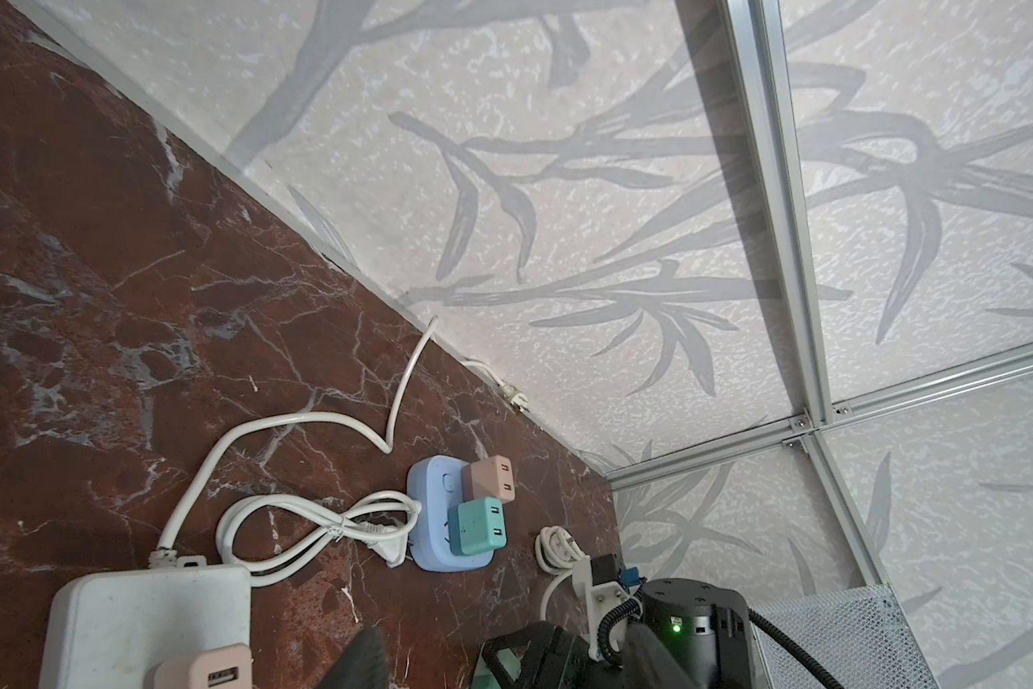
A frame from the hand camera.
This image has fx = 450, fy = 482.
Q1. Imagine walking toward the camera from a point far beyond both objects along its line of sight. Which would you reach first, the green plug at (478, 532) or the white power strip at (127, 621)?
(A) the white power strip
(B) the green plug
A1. B

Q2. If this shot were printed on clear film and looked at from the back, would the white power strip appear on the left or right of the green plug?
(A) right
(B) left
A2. A

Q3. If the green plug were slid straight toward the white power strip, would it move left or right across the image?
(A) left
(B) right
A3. A

